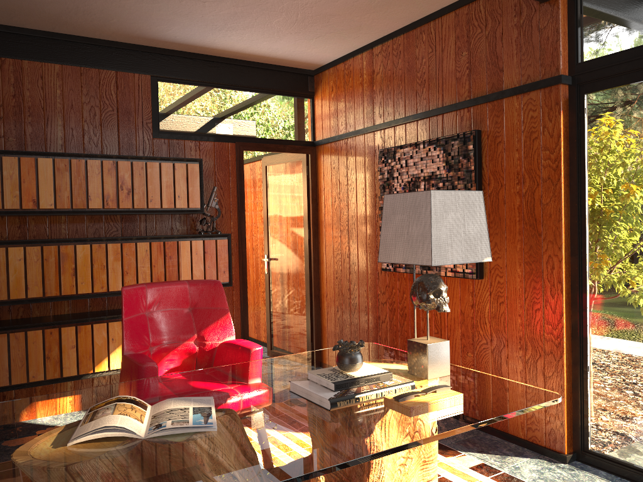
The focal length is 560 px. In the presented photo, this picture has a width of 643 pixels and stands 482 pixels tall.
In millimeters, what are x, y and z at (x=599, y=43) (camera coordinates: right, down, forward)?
(1354, -960, 2708)

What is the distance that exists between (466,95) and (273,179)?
2312mm

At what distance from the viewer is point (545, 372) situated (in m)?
2.94

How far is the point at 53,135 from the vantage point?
12.2 feet

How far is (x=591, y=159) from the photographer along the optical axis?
277cm

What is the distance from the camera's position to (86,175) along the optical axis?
3570 millimetres

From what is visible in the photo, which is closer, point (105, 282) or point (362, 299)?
point (105, 282)

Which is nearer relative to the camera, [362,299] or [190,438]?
[190,438]

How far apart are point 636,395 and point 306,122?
322 centimetres

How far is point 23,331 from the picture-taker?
3378mm

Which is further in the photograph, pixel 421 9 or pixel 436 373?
pixel 421 9

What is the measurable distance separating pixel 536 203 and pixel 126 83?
2.88 m

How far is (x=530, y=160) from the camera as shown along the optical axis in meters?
2.97

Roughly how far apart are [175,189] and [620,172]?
2.71 m

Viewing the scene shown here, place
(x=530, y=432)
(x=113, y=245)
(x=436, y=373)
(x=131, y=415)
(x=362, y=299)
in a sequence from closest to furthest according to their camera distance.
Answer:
(x=131, y=415)
(x=436, y=373)
(x=530, y=432)
(x=113, y=245)
(x=362, y=299)

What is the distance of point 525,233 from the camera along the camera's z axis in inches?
119

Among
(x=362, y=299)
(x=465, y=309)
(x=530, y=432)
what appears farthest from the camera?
(x=362, y=299)

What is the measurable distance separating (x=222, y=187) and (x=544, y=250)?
247cm

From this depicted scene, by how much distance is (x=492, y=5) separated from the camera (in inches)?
124

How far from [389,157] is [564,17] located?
1.41 meters

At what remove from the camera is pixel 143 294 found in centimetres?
299

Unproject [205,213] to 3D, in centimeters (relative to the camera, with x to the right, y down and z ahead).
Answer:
(-85, -20, 405)

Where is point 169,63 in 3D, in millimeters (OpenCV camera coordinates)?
(-1130, -1316, 4131)
